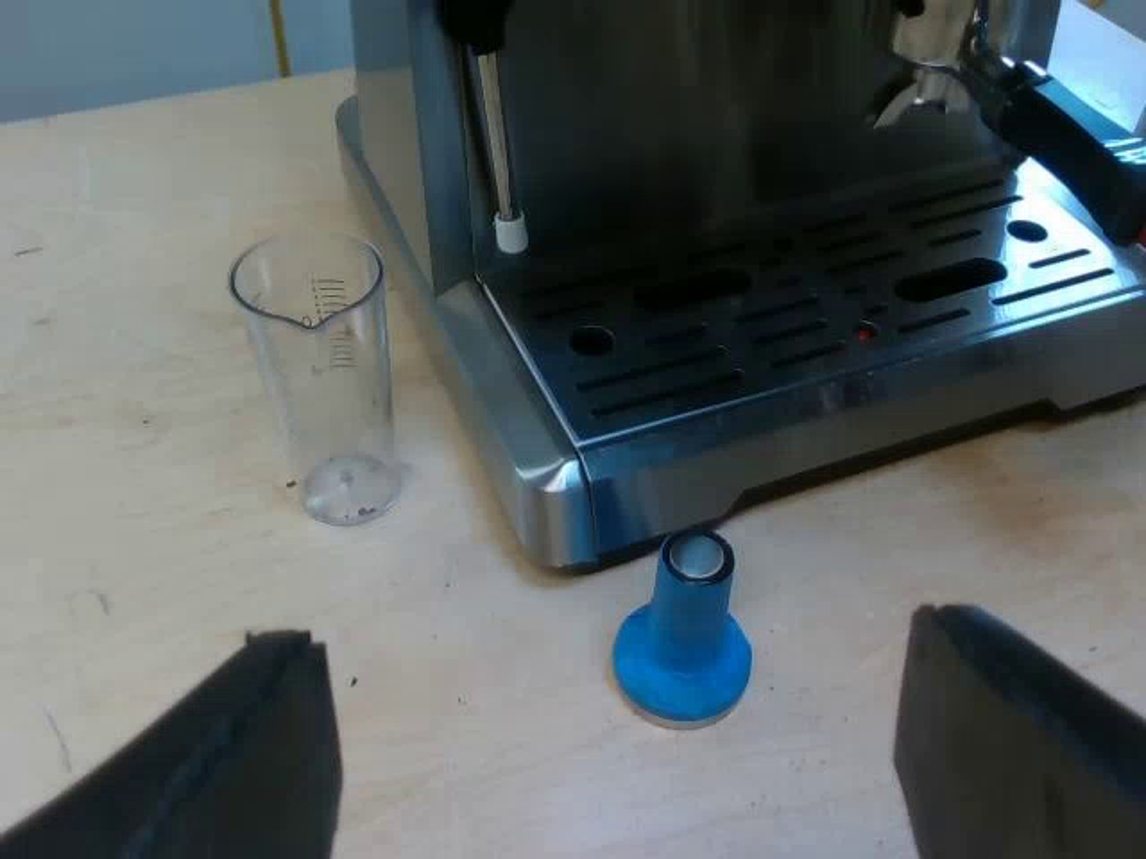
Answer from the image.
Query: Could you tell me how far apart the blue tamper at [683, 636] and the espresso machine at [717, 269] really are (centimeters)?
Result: 18.8 centimeters.
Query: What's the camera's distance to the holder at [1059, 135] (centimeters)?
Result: 37.5 centimeters.
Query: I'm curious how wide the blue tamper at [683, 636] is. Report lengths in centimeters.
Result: 4.5 centimeters.
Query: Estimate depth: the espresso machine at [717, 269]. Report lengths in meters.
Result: 0.485 meters.
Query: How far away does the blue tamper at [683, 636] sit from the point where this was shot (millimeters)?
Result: 367 millimeters.
